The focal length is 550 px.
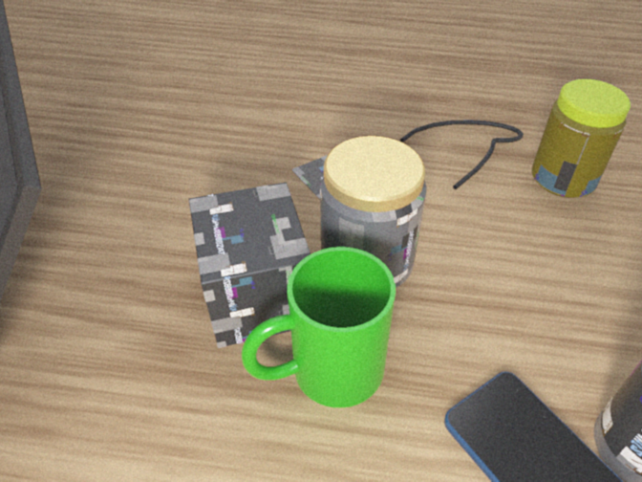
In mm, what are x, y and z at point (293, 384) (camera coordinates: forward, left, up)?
(421, 20, -109)

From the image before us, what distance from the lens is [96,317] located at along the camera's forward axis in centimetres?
46.8

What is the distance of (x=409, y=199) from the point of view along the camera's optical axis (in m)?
0.409

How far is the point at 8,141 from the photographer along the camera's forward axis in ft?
1.085

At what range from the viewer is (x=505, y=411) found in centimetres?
39.3

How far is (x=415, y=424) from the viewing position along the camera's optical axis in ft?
1.302

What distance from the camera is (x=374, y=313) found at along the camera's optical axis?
41.3cm

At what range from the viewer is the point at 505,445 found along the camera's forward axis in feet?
1.233

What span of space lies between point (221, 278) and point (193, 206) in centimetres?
8.0

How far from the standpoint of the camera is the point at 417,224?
436 millimetres

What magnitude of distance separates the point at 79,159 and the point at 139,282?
0.655 ft

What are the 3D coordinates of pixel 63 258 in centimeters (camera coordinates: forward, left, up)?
(51.3, 23.0, -1.6)

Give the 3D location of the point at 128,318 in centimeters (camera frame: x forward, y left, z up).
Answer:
(46.6, 15.8, -6.4)

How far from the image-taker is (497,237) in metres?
0.525

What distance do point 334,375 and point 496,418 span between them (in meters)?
0.124

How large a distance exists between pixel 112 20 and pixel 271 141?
0.388m
